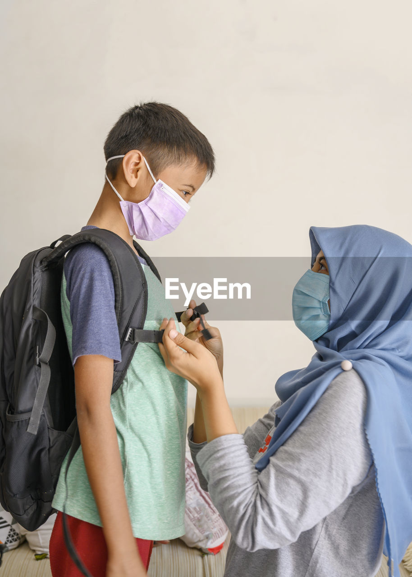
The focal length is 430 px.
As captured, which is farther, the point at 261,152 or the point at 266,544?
the point at 261,152

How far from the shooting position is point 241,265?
82.0 inches

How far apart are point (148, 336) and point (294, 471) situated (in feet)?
1.20

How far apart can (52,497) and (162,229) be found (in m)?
0.62

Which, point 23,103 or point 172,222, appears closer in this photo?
point 172,222

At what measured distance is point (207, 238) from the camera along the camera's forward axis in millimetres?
2059

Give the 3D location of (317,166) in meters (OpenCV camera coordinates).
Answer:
(0.53, -0.58, 2.07)

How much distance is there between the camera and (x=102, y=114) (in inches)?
77.5

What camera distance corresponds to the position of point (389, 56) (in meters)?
2.03

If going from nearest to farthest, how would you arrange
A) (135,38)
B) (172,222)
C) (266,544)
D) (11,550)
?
(266,544) < (172,222) < (11,550) < (135,38)

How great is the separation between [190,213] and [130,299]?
127 centimetres

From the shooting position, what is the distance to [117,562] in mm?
724

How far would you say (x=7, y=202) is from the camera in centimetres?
197

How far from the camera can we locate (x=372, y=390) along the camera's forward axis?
30.1 inches

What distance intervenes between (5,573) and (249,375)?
1.24m

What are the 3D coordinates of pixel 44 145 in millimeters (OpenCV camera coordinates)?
(-732, -648, 1967)

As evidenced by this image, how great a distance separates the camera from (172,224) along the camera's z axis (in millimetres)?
1042

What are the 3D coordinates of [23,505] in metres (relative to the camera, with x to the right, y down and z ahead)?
(-0.35, 0.42, 0.84)

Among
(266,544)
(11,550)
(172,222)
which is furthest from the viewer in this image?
(11,550)

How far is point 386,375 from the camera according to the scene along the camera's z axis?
819mm

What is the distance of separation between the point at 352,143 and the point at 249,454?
1.56 metres

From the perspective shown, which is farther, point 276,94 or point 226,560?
point 276,94

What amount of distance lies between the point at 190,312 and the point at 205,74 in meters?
1.37
